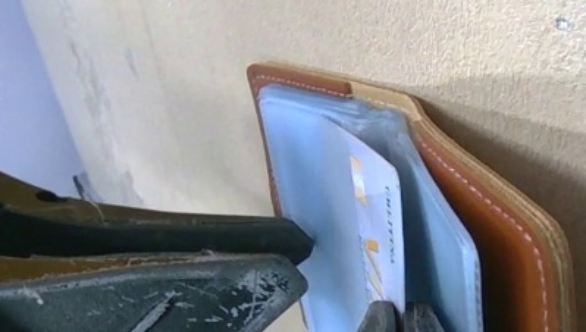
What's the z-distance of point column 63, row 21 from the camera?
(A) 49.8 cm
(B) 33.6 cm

A

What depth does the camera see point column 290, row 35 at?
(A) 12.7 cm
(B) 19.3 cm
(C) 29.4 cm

B

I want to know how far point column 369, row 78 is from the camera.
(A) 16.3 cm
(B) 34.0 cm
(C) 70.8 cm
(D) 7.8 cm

A

